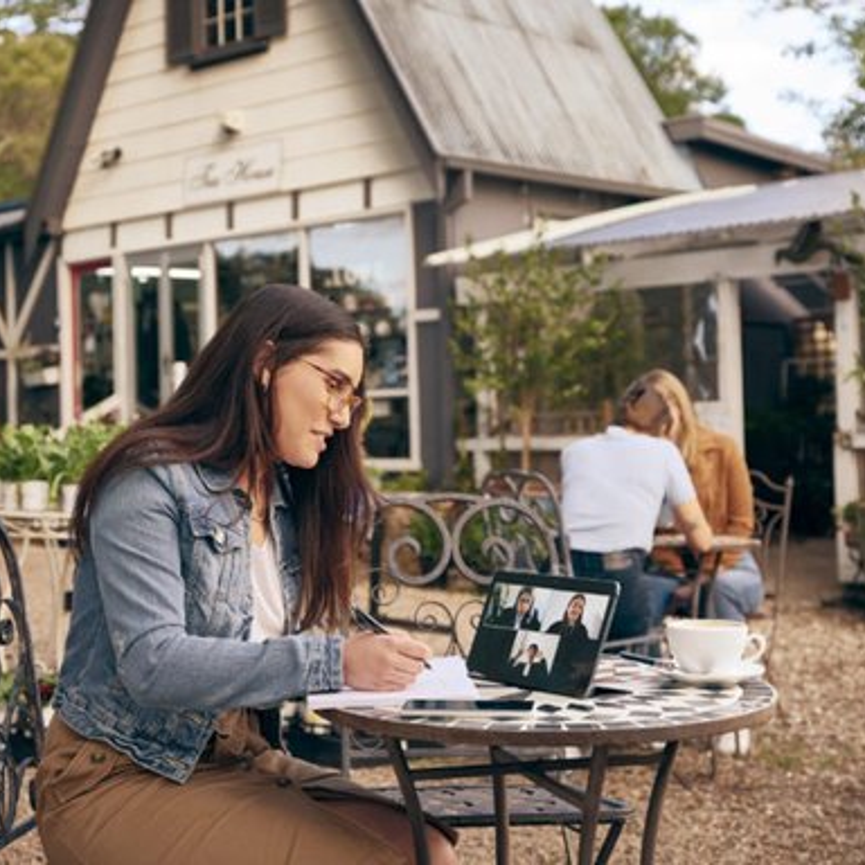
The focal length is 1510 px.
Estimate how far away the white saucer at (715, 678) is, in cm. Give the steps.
Endpoints: (669, 678), (765, 669)
True size ≈ 17.1 cm
Size in the image = √((765 - 669)² + (678 - 669)²) = 96 px
Distance from the camera = focal length × true size / size in the image = 1510 × 17.1 / 96 = 269.0 cm
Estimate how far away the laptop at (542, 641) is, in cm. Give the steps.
Endpoints: (481, 609), (607, 639)
True size ≈ 21.5 cm
Size in the image = √((607 - 481)² + (639 - 609)²) = 130 px
Distance from the camera = focal length × true size / size in the image = 1510 × 21.5 / 130 = 249.7 cm
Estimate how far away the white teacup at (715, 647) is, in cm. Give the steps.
Endpoints: (666, 646), (766, 646)
True size ≈ 17.8 cm
Size in the image = 766 - 666 = 100 px
Distance from the camera = focal length × true size / size in the image = 1510 × 17.8 / 100 = 268.8 cm
